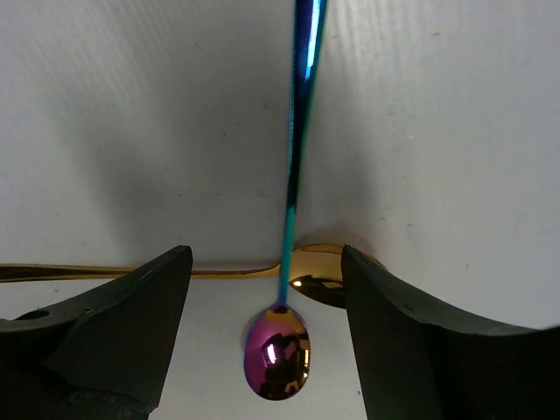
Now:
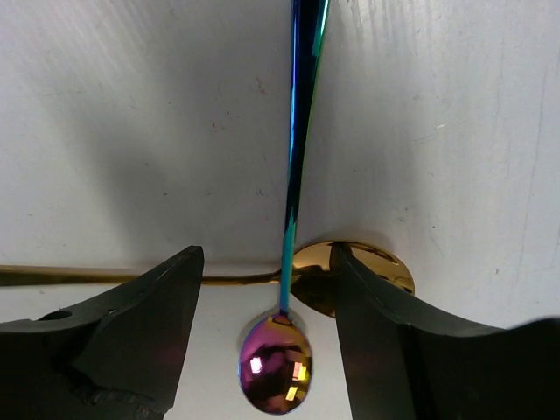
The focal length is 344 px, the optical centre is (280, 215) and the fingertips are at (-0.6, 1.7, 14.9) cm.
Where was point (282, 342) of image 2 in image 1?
[283, 330]
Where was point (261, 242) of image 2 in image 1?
[261, 239]
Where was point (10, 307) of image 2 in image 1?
[7, 302]
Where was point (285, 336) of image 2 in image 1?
[286, 324]
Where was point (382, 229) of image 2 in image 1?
[366, 227]
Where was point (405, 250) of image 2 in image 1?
[387, 247]
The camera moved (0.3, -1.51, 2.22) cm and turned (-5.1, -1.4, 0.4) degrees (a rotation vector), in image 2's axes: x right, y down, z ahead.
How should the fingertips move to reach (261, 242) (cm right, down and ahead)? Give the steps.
Match in image 1: (261, 239)
Lens distortion: small
With the camera's turn undone = (261, 239) rotated by (5.1, 1.4, -0.4) degrees = (270, 208)
Parallax in y = 208 - 242 = -34 px
Pixels from centre = 208 - 215 = -7 px
Depth = (focal length * move down - pixels from centre * move ahead) / parallax = (344 * (-1.51) - (-7) * 2.22) / (-34) = (-519.44 - (-15.54)) / (-34) = -503.9 / (-34) = 14.8 cm
Right of the camera = (x - centre x) * depth / focal length = (261 - 280) * 14.8 / 344 = -0.8 cm
Down from the camera = (y - centre y) * depth / focal length = (242 - 215) * 14.8 / 344 = 1.2 cm
From the fingertips = (right, down, depth) - fingertips = (-0.8, 1.2, 14.8) - (-0.6, 1.7, 14.9) = (-0.2, -0.5, -0.1) cm
Between the fingers? yes
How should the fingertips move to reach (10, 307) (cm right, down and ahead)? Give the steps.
Match in image 1: (7, 302)
Lens distortion: small
With the camera's turn undone = (7, 302) rotated by (5.1, 1.4, -0.4) degrees = (26, 271)
Parallax in y = 271 - 307 = -36 px
Pixels from centre = 271 - 215 = 56 px
Depth = (focal length * move down - pixels from centre * move ahead) / parallax = (344 * (-1.51) - 56 * 2.22) / (-36) = (-519.44 - 124.32) / (-36) = -643.76 / (-36) = 17.9 cm
Right of the camera ~ -14.3 cm
Down from the camera ~ 4.9 cm
From the fingertips = (right, down, depth) - fingertips = (-14.3, 4.9, 17.9) - (-0.6, 1.7, 14.9) = (-13.7, 3.2, 3.0) cm
Between the fingers? no
